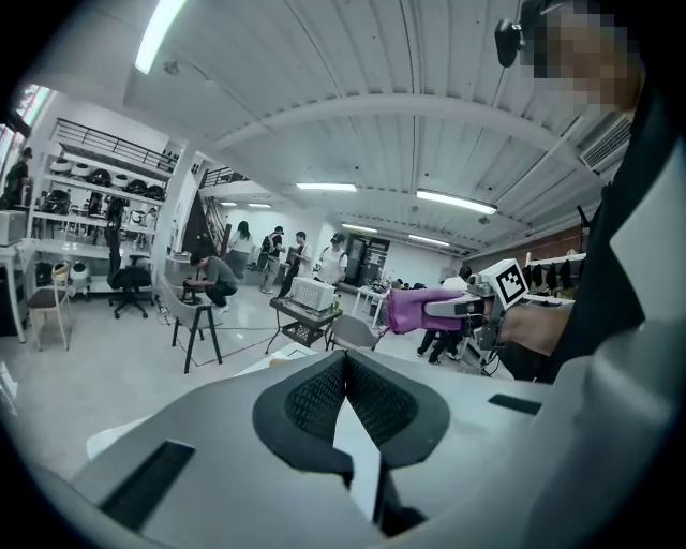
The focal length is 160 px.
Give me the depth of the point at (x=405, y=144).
Around 182 cm.
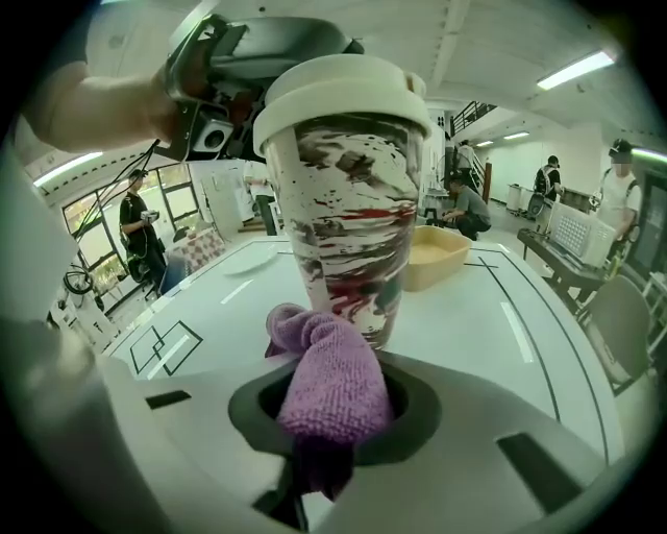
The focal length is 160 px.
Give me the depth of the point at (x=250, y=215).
Around 502 cm.
